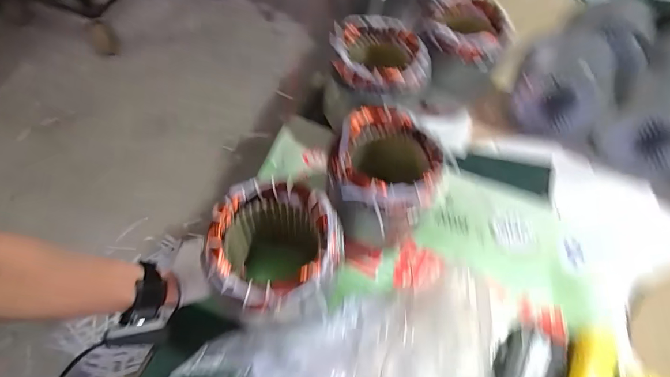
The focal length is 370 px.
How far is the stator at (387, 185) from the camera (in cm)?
51.8
